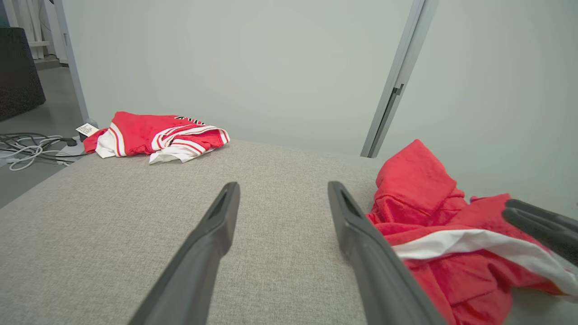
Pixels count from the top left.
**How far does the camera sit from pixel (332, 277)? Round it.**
about 0.21 metres

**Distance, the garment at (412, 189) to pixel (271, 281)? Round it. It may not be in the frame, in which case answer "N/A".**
about 0.18 metres

